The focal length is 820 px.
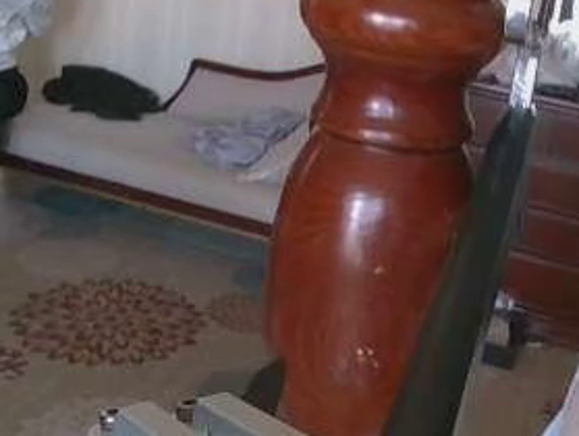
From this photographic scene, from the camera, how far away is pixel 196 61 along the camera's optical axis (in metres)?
3.693

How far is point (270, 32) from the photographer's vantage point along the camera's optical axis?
357.4cm

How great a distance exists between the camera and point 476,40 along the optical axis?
263 mm

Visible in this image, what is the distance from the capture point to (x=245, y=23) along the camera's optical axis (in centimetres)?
360.5

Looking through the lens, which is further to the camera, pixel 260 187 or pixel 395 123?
pixel 260 187

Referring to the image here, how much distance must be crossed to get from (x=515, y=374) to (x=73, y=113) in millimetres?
2047

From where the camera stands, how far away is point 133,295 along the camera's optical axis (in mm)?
2924

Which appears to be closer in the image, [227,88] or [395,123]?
[395,123]

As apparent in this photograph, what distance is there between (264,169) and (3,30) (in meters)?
1.144

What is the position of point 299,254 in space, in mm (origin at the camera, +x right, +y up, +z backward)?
(5, -13, -301)

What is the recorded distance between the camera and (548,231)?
286.1 cm

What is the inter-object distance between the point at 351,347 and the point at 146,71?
3666mm

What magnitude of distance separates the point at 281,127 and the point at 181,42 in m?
0.843

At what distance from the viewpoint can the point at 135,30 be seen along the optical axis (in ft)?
12.474

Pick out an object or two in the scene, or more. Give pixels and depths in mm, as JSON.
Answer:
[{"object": "coat stand", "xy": [387, 92], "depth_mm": 274}]

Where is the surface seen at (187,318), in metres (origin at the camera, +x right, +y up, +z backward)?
(-0.322, -0.329, -2.806)

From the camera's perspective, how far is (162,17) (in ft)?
12.256

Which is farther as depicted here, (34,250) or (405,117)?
(34,250)
